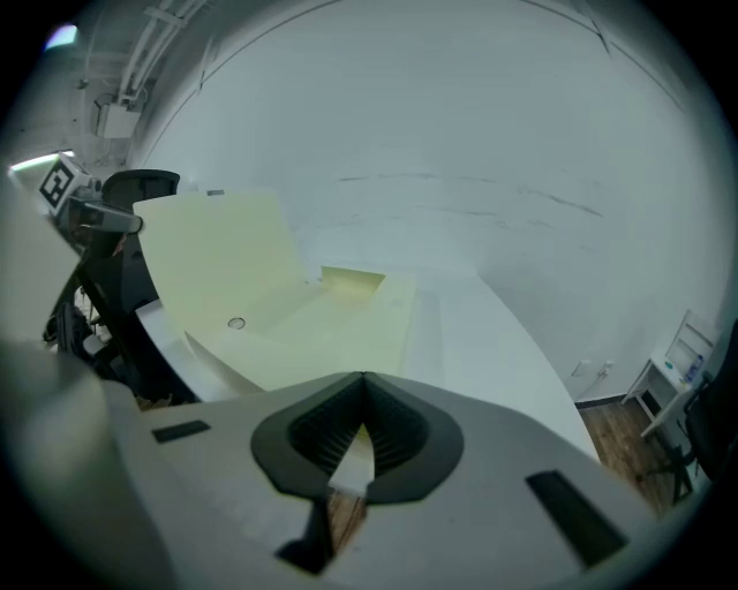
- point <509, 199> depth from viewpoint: 16.9 inches
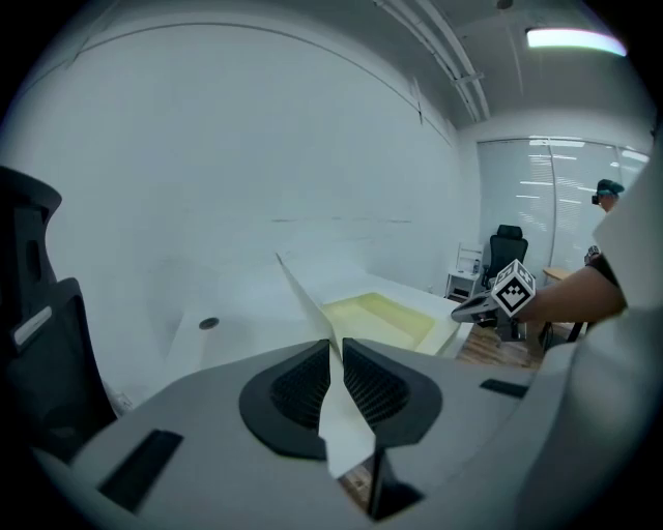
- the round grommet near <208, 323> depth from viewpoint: 16.3 inches
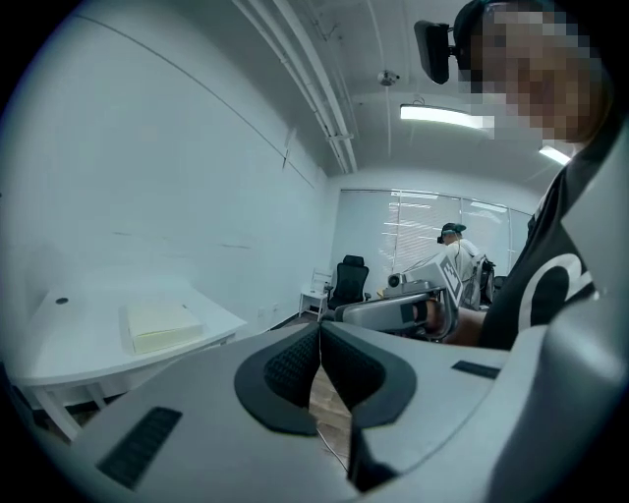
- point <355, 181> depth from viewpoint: 100.1 inches
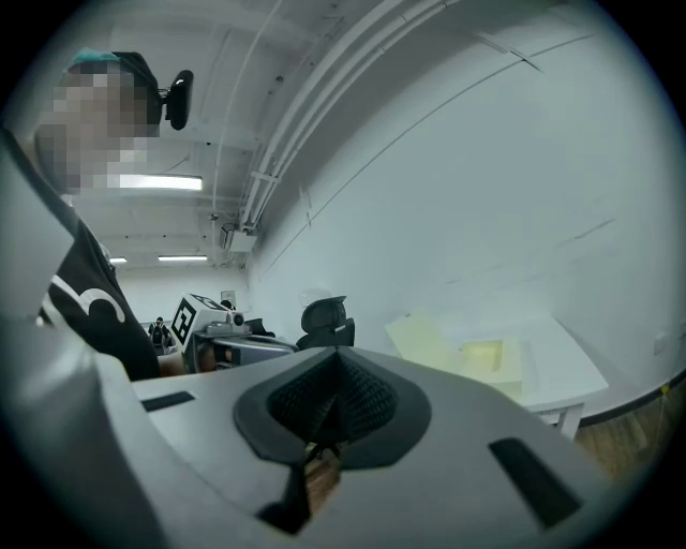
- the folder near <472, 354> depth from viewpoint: 20.4 inches
